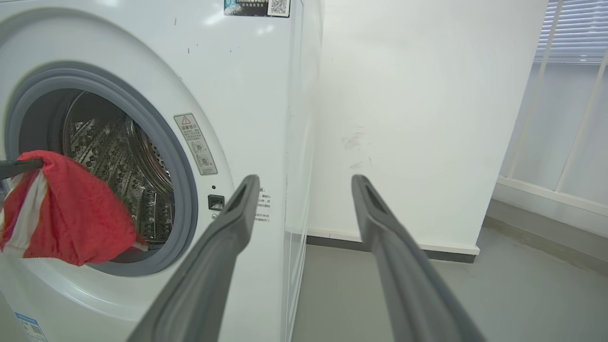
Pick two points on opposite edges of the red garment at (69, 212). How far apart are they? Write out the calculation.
Real size ≈ 13.2 cm
Edges: (63, 259), (76, 162)
Size in pixels = √((76 - 63)² + (259 - 162)²) = 98 px
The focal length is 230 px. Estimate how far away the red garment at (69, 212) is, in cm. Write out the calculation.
Depth = focal length × real size / size in pixels = 230 × 13.2 / 98 = 31.0 cm
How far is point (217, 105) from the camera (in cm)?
26.3
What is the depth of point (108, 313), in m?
0.414
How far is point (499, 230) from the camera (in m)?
1.214
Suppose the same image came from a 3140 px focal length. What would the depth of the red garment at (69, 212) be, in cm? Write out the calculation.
Depth = focal length × real size / size in pixels = 3140 × 13.2 / 98 = 422.9 cm
